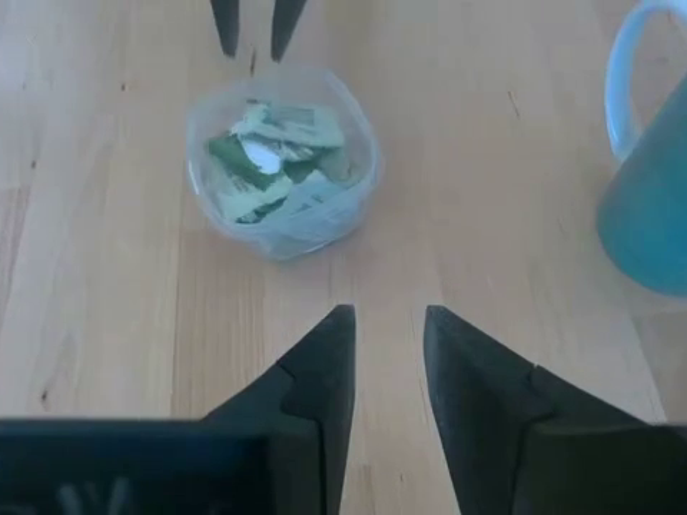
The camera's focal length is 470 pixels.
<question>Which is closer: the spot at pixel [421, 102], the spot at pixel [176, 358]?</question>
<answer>the spot at pixel [176, 358]</answer>
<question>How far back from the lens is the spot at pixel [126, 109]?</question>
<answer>about 30.0 centimeters</answer>
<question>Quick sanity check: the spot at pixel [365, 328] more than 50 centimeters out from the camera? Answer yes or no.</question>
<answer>no</answer>
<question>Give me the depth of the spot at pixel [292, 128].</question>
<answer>about 22.8 centimeters</answer>
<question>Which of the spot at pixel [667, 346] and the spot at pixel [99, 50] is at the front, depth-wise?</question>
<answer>the spot at pixel [667, 346]</answer>
